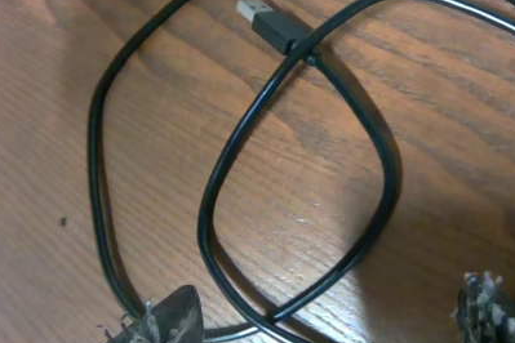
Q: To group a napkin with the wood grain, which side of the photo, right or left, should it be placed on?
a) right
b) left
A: b)
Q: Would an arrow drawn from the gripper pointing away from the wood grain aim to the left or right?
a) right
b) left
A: a)
